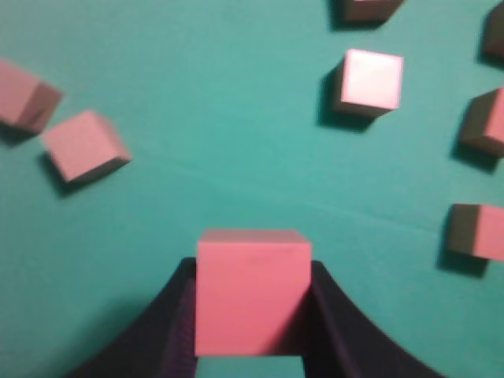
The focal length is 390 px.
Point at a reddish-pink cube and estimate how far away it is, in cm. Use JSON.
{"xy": [253, 290], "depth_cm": 10.0}
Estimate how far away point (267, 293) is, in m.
0.100
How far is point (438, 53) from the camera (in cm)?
24.8
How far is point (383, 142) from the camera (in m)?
0.244
